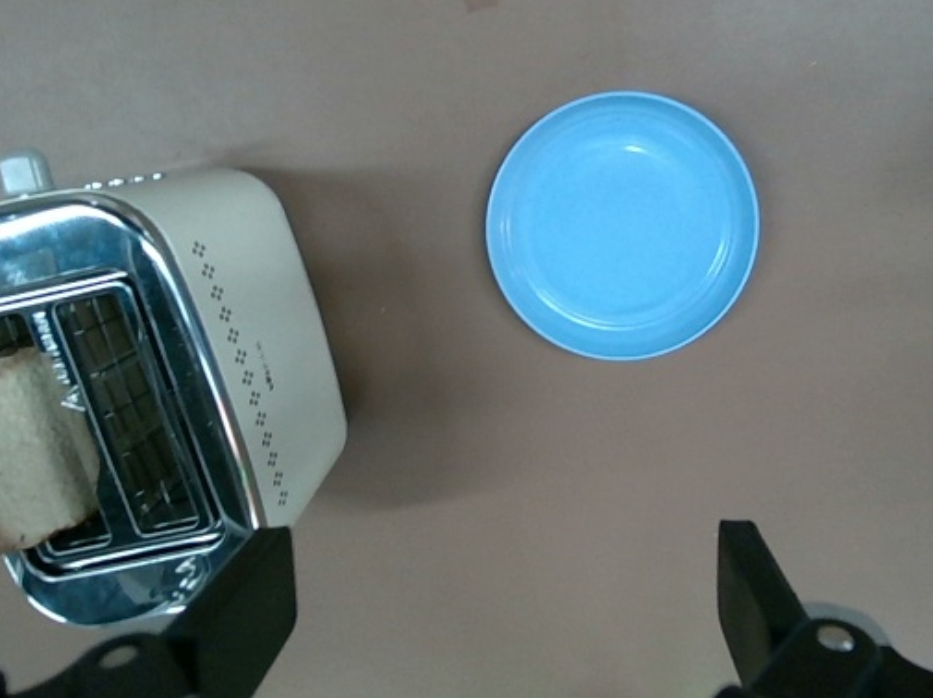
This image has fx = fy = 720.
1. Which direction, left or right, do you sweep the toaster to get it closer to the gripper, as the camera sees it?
right
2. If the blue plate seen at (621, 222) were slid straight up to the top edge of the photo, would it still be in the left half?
no
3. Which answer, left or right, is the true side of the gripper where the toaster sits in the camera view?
left
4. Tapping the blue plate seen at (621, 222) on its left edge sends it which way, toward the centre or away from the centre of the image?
away from the centre
